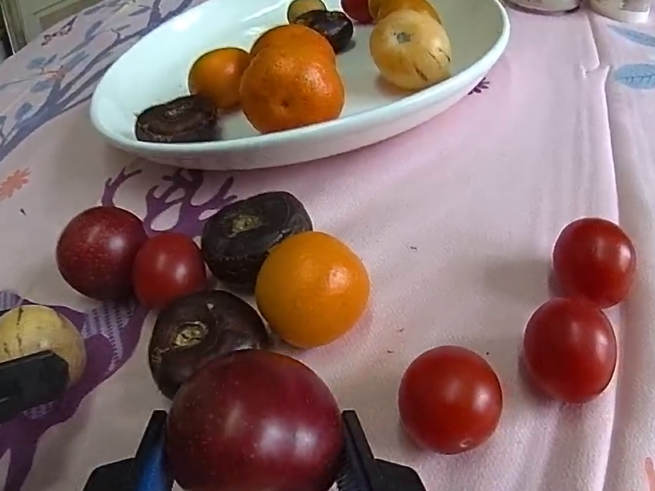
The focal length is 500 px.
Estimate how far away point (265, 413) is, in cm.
9.9
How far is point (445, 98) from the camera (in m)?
0.18
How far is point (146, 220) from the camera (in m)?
0.24
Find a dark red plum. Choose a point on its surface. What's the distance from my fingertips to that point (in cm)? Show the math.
Where the fingertips would meet: pixel (259, 437), depth ≈ 12.9 cm
Dark red plum: pixel (253, 432), depth ≈ 9.7 cm
Ahead = object depth − fingertip depth = 9.7 − 12.9 = -3.2 cm
Right of the fingertips ≈ -0.2 cm
Down from the fingertips ≈ -1.0 cm
Total distance = √(ahead² + right² + down²) = √((-3.2)² + (-0.2)² + (-1.0)²) = 3.4 cm
